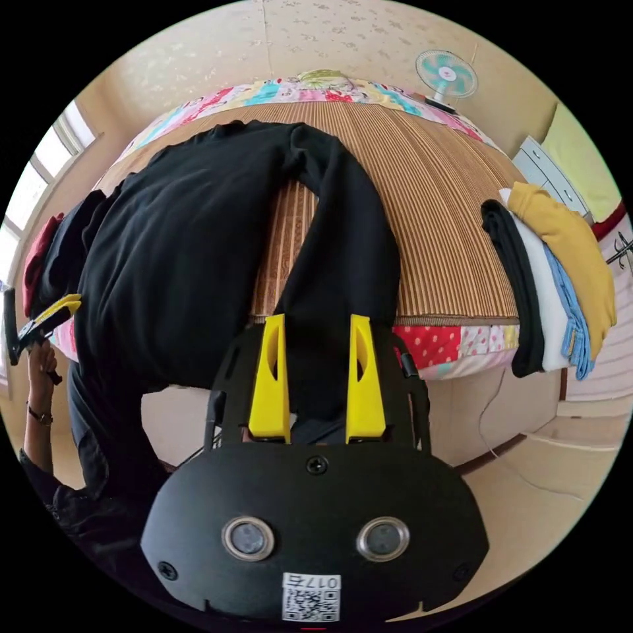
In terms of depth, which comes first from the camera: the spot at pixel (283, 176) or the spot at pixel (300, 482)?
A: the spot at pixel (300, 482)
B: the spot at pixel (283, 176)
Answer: A
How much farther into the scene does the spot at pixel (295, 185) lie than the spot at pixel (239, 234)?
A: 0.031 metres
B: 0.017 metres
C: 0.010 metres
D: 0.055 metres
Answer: D
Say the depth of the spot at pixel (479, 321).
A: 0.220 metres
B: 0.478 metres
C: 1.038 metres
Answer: A
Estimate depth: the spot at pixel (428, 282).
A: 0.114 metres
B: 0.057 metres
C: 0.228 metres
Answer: C
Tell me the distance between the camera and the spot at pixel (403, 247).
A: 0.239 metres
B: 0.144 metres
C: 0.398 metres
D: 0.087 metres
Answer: A
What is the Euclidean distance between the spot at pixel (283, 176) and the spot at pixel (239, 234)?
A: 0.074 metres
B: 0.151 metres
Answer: B
